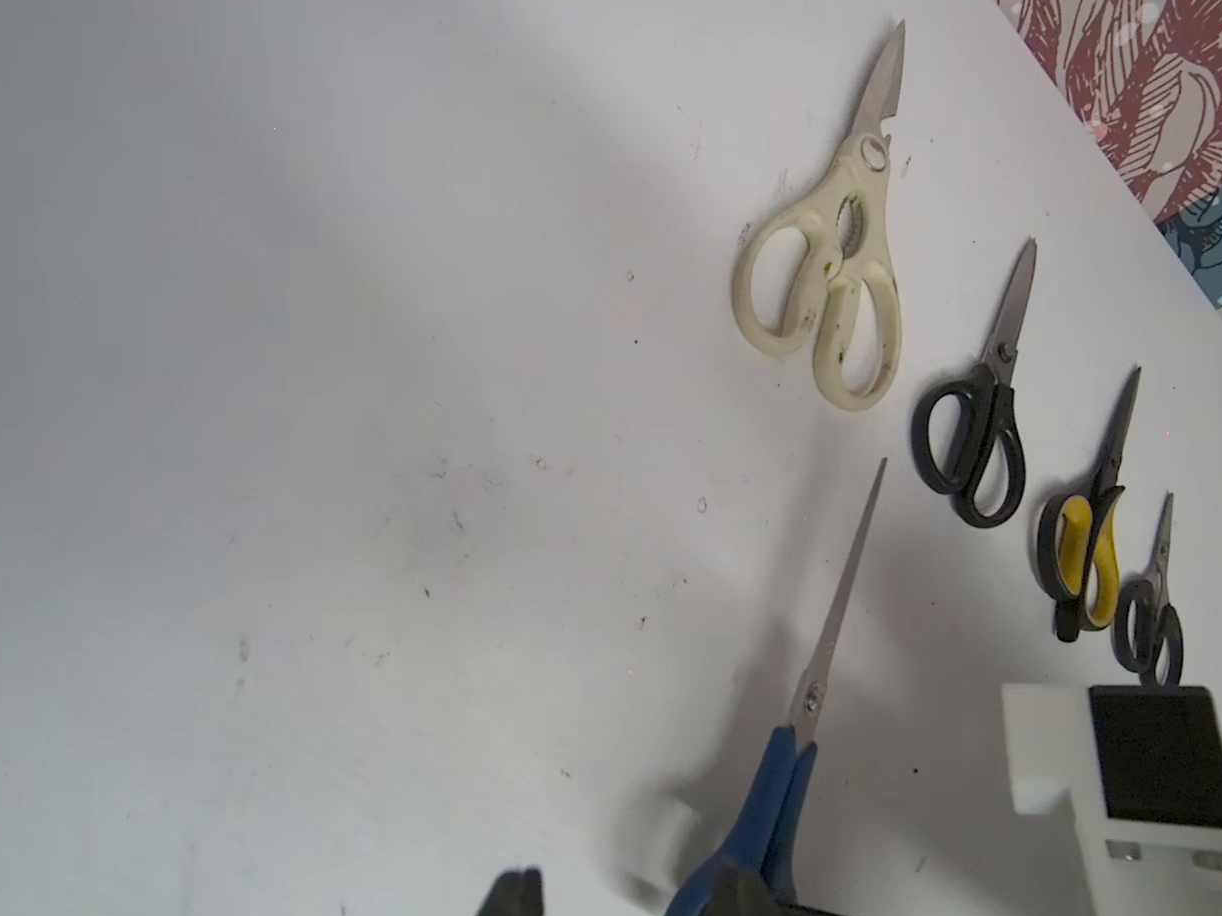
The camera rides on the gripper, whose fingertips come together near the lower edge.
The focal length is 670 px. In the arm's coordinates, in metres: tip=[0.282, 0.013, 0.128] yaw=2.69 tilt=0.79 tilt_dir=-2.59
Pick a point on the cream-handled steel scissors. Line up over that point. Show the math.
Cream-handled steel scissors: at (825, 292)
Going straight down, the gripper lands at: (438, 763)
Offset right in the picture ≈ 0.153 m
Offset up in the picture ≈ 0.171 m
Picture right, in the arm's axes = (cos(yaw), sin(yaw)) = (cos(2.69), sin(2.69)) = (-0.900, 0.436)
Picture up, in the arm's axes = (-sin(yaw), cos(yaw)) = (-0.436, -0.900)
Move = offset right × picture right + offset up × picture up = 0.153 × (-0.900, 0.436) + 0.171 × (-0.436, -0.900) = (-0.212, -0.087) m
Goal = tip + move = (0.282, 0.013) + (-0.212, -0.087) = (0.070, -0.074) m
Distance to move = √((-0.212)² + (-0.087)²) = 0.229 m
Lined up already (within 0.02 m)? 0.229 ≥ 0.02, so no
